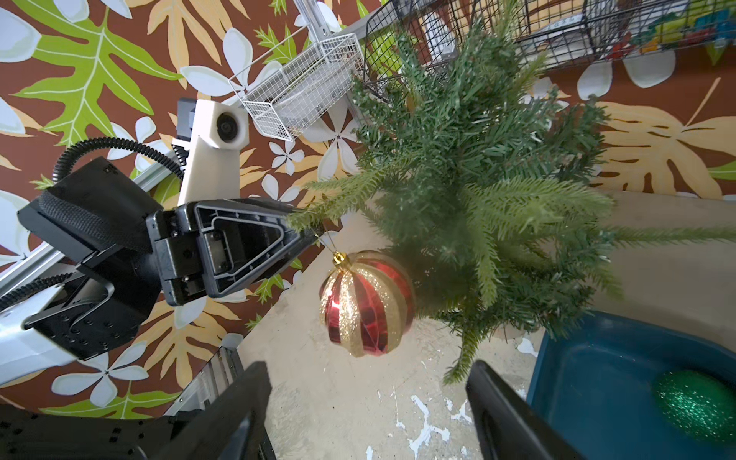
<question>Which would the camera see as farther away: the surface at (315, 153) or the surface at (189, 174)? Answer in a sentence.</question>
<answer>Measured from the camera, the farther of the surface at (315, 153) and the surface at (189, 174) is the surface at (315, 153).</answer>
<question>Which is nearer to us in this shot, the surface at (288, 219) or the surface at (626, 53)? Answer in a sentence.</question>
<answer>In this photo, of the surface at (288, 219) and the surface at (626, 53), the one closer to the camera is the surface at (288, 219).</answer>
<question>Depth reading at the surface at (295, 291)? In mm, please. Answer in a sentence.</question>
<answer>From where the picture was taken, the surface at (295, 291) is about 724mm away.</answer>
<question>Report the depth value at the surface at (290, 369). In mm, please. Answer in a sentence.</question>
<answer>Judging by eye, the surface at (290, 369) is 557mm from the camera.</answer>
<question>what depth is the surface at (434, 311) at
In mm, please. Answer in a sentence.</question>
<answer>In this image, the depth of the surface at (434, 311) is roughly 229mm.</answer>
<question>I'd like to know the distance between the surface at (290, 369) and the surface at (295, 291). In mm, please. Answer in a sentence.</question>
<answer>The surface at (295, 291) lies at a distance from the surface at (290, 369) of about 209mm.</answer>
